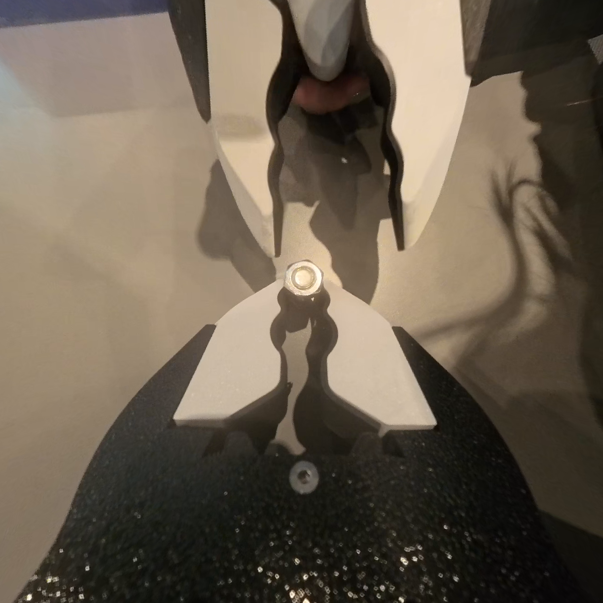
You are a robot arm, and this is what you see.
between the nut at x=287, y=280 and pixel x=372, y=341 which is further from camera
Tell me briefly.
The more distant is the nut at x=287, y=280.

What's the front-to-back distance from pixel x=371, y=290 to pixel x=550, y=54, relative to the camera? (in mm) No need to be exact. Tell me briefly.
I'd say 33 mm.

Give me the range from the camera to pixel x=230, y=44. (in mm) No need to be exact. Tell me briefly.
Its depth is about 87 mm.

